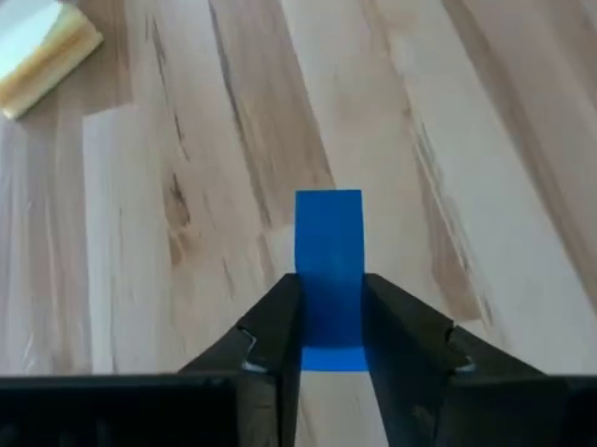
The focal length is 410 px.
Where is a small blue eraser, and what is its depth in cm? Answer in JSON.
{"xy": [329, 273], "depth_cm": 10.3}
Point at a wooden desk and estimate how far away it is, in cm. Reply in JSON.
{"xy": [501, 183], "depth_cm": 19.3}
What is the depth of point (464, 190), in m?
0.194
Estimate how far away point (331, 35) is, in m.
0.237
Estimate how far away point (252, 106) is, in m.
0.229
